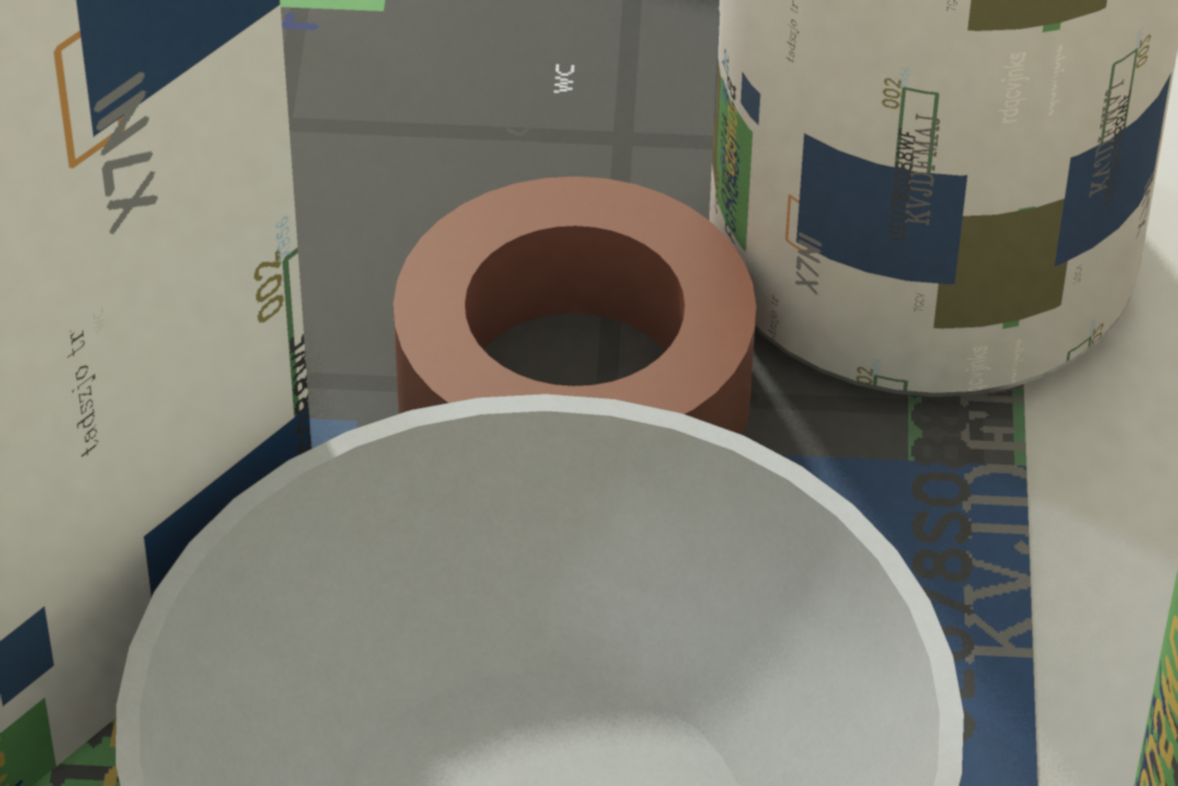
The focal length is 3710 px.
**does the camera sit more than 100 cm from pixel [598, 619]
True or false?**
False.

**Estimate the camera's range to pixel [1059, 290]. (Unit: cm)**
53.6 cm.

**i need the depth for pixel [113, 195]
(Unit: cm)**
44.6 cm.

